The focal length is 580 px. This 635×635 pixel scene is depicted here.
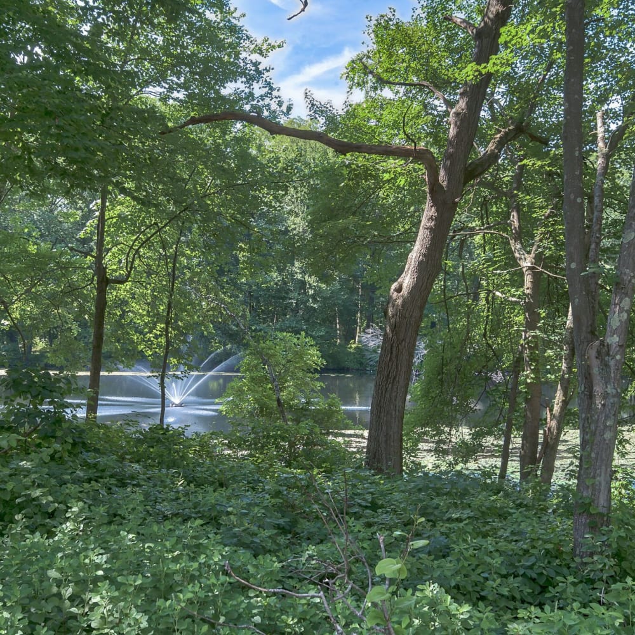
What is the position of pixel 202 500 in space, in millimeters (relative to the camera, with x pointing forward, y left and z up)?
(3875, 761, -1216)

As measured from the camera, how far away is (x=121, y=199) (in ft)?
36.6

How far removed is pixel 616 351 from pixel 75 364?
1128 cm

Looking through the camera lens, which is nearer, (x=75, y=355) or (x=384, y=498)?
(x=384, y=498)

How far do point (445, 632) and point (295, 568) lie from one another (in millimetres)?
962

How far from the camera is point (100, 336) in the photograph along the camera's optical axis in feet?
31.4

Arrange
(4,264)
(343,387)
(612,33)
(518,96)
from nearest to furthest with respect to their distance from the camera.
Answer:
(612,33)
(518,96)
(4,264)
(343,387)

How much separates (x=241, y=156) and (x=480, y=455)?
10084mm

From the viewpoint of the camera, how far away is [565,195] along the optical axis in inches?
155

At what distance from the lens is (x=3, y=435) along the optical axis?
4.04 meters

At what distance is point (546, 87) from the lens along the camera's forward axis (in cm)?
843

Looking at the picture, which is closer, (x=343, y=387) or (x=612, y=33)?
(x=612, y=33)

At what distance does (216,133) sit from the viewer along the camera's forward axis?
1069cm

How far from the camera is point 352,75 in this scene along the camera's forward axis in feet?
29.0

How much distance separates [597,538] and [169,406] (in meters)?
21.1

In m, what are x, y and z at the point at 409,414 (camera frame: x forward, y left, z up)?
(13.56, -2.15, -2.25)

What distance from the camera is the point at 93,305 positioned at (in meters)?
12.3

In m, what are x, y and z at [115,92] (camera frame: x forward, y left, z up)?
(6.64, 2.29, 2.56)

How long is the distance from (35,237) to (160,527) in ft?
47.0

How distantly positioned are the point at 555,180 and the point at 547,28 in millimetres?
4306

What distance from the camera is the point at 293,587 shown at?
274cm

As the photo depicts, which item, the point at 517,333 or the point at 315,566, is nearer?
the point at 315,566

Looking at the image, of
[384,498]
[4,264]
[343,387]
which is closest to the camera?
[384,498]
